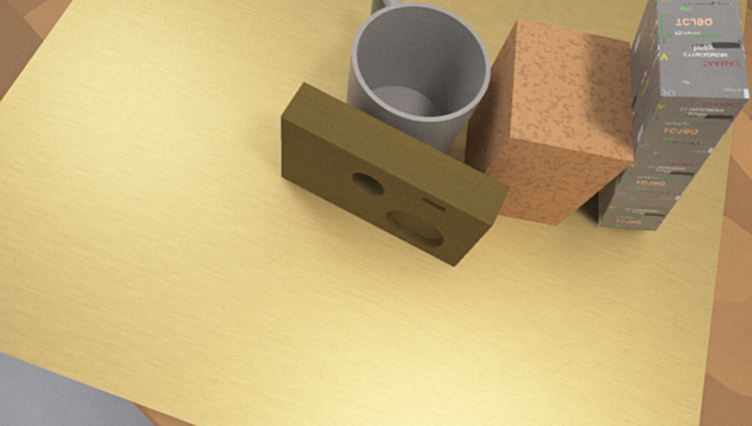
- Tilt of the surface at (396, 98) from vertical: 90°
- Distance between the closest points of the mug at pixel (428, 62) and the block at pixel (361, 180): 0.2 inches
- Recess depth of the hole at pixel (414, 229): 0.2 inches
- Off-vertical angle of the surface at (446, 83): 4°
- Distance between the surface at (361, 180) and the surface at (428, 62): 3.6 inches
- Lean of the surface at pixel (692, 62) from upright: 73°
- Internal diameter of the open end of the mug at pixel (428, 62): 2.6 inches
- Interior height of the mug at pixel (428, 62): 2.7 inches
